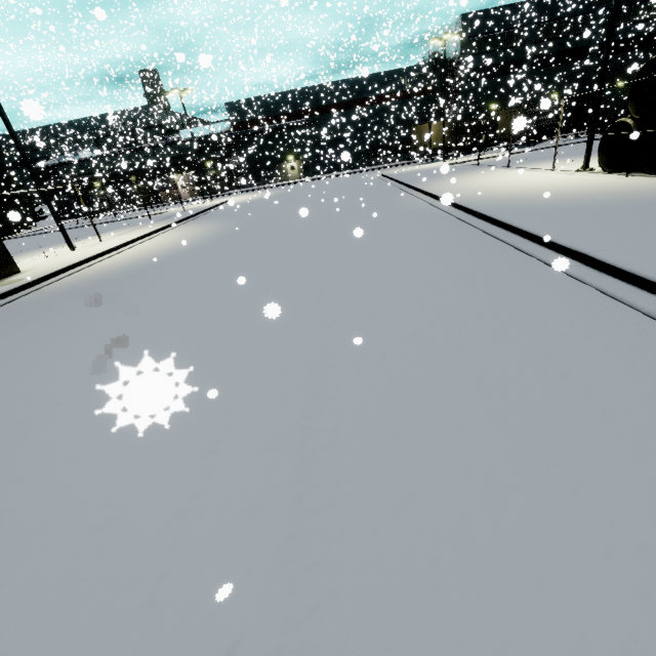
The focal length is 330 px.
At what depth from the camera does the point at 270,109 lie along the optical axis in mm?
45469

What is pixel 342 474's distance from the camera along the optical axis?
288cm

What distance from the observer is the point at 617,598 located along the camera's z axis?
1.87 meters

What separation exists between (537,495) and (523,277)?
181 inches

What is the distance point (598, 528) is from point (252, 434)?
2923 mm

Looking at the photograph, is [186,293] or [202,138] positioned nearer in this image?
[186,293]

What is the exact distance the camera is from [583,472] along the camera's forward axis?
2.55m

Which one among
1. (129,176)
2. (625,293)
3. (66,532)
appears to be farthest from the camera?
(129,176)

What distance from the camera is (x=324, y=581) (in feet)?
7.11

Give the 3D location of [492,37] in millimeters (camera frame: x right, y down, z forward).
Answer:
(20752, -36656, 41375)

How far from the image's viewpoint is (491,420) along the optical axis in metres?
3.14

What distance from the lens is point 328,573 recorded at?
2205mm

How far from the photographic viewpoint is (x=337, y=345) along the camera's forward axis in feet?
15.8

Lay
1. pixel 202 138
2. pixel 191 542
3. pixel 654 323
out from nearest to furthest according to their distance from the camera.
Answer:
pixel 191 542, pixel 654 323, pixel 202 138

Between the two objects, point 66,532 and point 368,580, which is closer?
point 368,580

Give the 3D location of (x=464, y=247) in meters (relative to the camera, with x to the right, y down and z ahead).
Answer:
(3.36, -1.97, 8.05)

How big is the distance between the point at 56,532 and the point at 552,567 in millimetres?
3811

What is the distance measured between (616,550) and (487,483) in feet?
2.58

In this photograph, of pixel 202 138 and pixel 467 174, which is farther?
pixel 202 138

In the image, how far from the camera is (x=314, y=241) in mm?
11297

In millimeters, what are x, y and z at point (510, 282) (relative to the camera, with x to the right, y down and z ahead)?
(3262, -813, 5848)

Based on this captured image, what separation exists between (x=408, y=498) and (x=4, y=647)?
2.86 meters

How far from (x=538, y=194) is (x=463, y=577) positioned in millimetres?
12577
